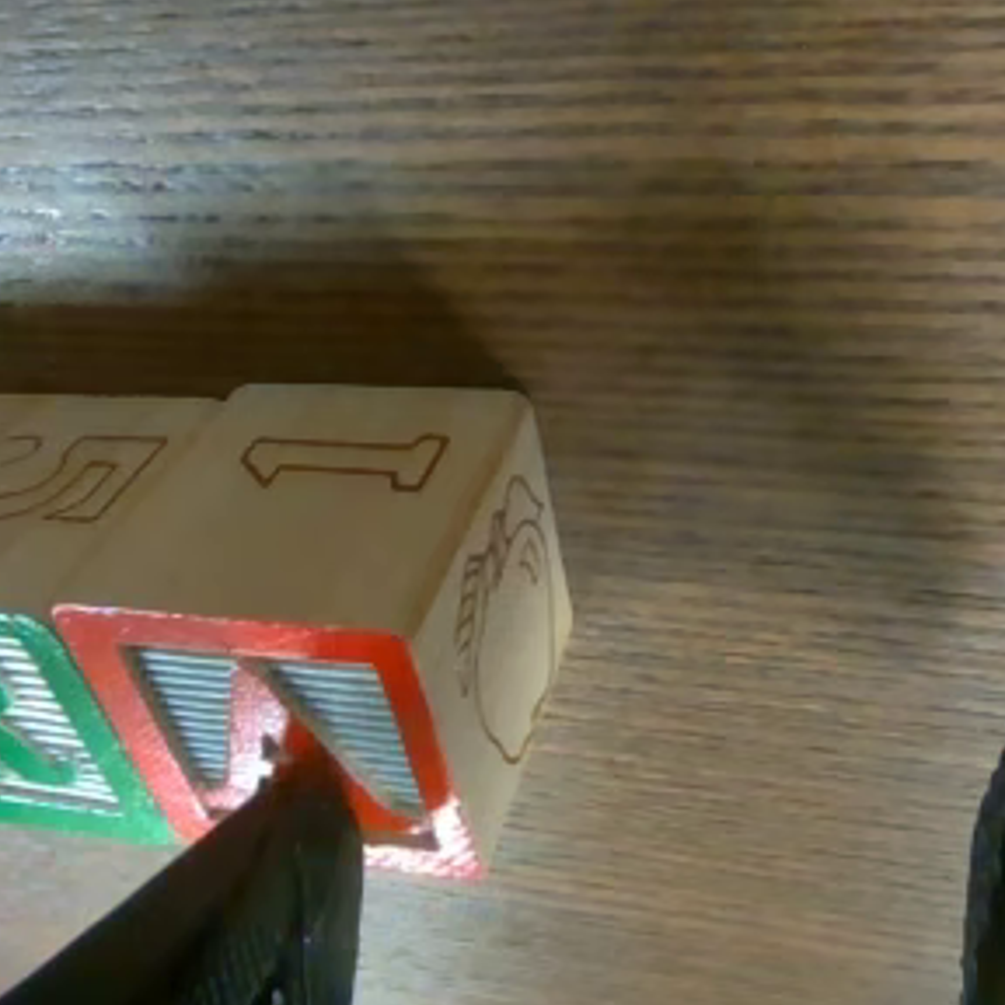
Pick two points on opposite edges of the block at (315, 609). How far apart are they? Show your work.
Physical size ≈ 4.3 cm
Endpoints: (80, 573), (563, 648)
Apparent size = √((563 - 80)² + (648 - 573)²) = 489 px
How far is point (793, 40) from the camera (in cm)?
7.9
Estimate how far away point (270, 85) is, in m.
0.090
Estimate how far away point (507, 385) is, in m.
0.102
